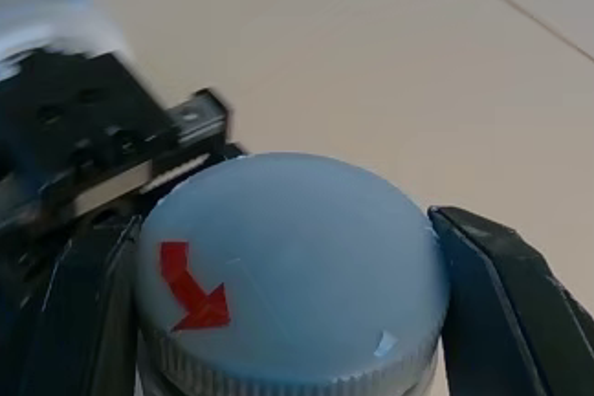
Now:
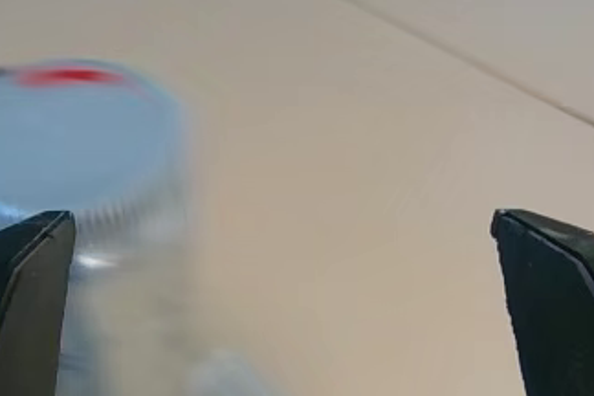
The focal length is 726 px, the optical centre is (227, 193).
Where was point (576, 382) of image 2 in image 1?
on the gripper
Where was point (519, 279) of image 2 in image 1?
on the gripper
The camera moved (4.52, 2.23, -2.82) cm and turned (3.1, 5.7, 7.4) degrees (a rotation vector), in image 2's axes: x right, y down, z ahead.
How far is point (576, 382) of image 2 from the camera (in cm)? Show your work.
Match in image 1: it moves with the camera, so can't triangulate
Depth ≈ 9.5 cm
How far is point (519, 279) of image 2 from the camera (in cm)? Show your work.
Match in image 1: it moves with the camera, so can't triangulate
Depth ≈ 11.4 cm
